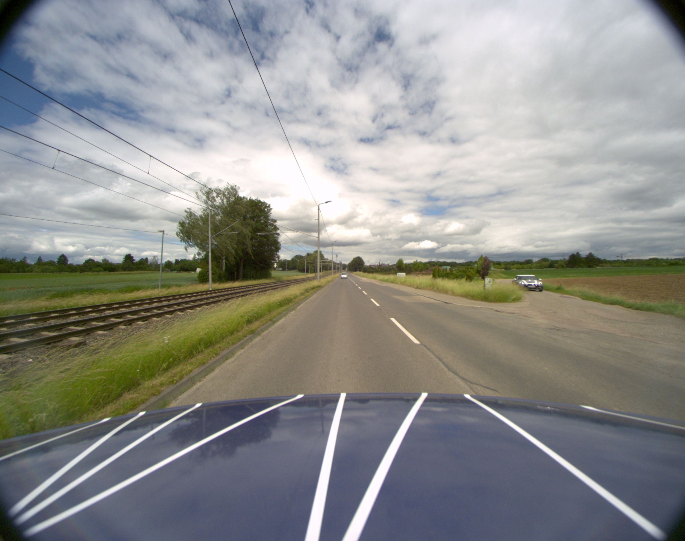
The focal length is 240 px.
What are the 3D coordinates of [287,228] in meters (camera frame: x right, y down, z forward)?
(-5.95, -4.77, 25.56)

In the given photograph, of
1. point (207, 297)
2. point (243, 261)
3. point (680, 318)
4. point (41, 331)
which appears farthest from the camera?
point (243, 261)

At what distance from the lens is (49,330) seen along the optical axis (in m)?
7.00

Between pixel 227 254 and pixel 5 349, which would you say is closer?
pixel 5 349

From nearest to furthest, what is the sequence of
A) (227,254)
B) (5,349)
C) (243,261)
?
(5,349), (227,254), (243,261)

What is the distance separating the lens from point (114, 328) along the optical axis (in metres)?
7.45

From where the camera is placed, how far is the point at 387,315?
9025mm

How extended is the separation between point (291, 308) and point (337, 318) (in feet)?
9.65

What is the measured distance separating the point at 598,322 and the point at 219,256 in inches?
1780

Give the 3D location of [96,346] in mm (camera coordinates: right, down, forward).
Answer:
(-6301, 1875, 6132)

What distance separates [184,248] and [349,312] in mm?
40335

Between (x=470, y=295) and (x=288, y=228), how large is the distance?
18.5 metres

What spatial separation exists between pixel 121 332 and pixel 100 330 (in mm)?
507

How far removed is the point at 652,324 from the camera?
7.61 meters

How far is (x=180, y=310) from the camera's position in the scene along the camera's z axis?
11.9 metres

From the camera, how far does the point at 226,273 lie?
4185 cm

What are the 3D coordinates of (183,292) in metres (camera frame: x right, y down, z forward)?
(-13.92, 1.68, 20.87)

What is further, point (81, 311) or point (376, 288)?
point (376, 288)

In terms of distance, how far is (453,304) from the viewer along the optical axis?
12267mm

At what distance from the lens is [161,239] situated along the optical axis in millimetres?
21359

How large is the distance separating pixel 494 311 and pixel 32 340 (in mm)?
15677

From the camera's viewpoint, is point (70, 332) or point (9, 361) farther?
point (70, 332)

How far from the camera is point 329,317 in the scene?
9.01 m
